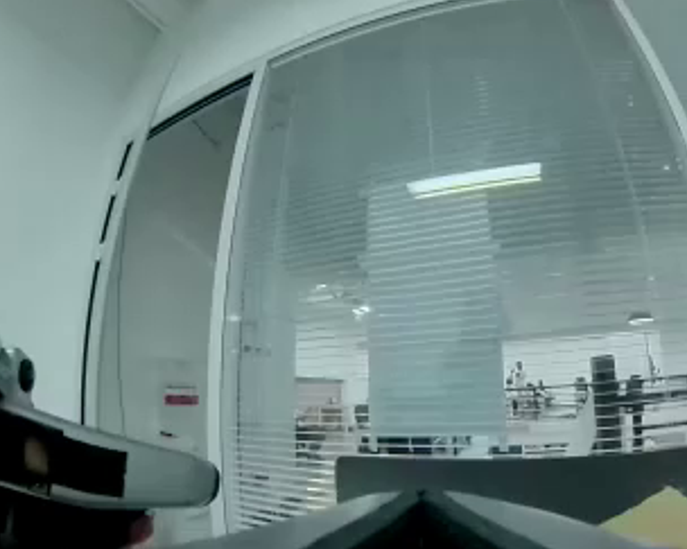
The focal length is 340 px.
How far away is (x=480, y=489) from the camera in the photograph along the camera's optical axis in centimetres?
53.4

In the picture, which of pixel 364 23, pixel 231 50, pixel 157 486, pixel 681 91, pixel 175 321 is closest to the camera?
pixel 157 486

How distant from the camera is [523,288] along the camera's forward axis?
671 millimetres

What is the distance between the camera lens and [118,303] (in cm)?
196.1

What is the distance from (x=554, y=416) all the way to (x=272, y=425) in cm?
69.9

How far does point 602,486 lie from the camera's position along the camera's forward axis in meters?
0.428

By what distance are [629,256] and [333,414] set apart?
2.556ft

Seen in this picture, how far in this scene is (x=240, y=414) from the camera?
0.919 metres

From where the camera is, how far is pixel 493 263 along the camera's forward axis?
2.357 feet

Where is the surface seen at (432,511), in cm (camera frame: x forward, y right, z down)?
(8.2, 2.4, 6.9)

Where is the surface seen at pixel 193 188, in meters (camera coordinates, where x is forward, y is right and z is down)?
(2.552, -1.124, -0.648)

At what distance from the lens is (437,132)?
882mm

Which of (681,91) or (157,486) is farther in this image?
(681,91)

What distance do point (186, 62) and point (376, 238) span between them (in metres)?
1.602

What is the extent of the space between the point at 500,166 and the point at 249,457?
3.301 ft

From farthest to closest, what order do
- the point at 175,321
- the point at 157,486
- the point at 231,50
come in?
the point at 175,321 → the point at 231,50 → the point at 157,486

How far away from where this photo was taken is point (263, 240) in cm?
105.5

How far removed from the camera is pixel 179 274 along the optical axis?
2.330 meters

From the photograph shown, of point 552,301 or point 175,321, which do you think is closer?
point 552,301

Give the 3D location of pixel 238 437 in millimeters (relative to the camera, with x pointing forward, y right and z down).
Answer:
(900, -311, 446)

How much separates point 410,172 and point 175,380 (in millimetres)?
1939

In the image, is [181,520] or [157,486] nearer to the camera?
[157,486]

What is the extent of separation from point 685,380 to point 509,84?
857mm
